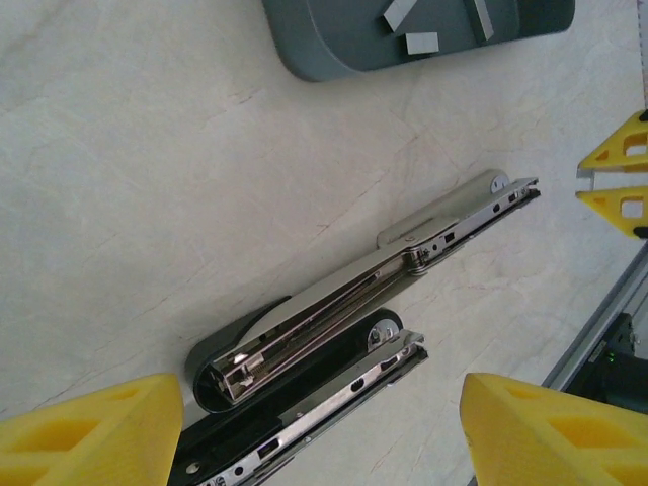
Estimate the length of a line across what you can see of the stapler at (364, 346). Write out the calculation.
True size ≈ 6.9 cm
Edge pixels: (316, 283), (392, 384)
Apparent size = √((392 - 316)² + (384 - 283)²) = 126 px
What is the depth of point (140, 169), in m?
0.168
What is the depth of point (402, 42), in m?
0.252
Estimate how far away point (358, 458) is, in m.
0.251
